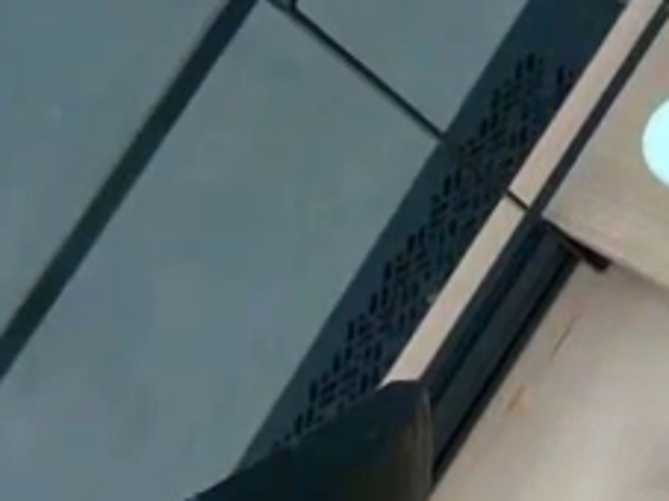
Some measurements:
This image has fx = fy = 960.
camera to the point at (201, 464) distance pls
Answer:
The camera is 1.59 metres from the point at (201, 464).
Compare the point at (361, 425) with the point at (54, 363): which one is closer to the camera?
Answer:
The point at (361, 425).
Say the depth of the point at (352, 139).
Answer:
1.63 metres from the camera.
